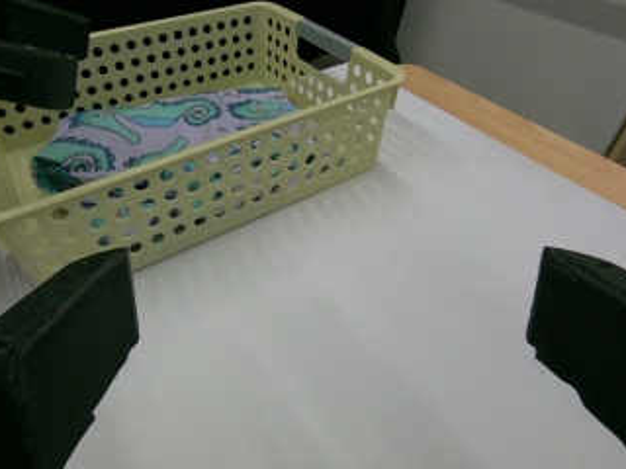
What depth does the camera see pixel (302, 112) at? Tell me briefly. The estimated depth of pixel (302, 112) from the camera is 271 millimeters.
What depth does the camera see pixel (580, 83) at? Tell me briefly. The estimated depth of pixel (580, 83) from the camera is 1248 millimeters.
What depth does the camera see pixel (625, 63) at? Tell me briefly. The estimated depth of pixel (625, 63) from the camera is 1151 millimeters.
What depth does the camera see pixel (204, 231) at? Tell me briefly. The estimated depth of pixel (204, 231) from the camera is 291 millimeters.
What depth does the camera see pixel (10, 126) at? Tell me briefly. The estimated depth of pixel (10, 126) from the camera is 353 millimeters.
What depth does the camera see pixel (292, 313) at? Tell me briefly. The estimated depth of pixel (292, 313) from the camera is 260 millimeters.
